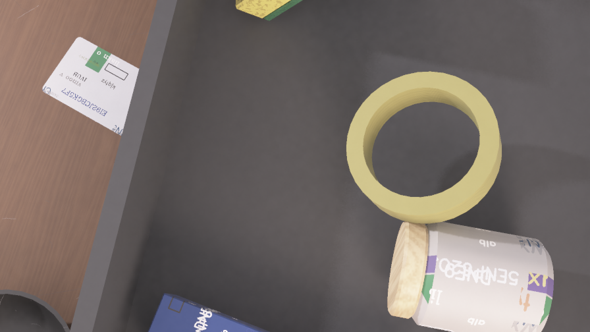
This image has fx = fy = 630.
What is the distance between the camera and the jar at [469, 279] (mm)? 388
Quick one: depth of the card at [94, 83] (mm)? 503
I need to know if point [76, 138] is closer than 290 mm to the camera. no
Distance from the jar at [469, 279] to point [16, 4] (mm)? 420
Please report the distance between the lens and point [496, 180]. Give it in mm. 473
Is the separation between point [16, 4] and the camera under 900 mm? yes
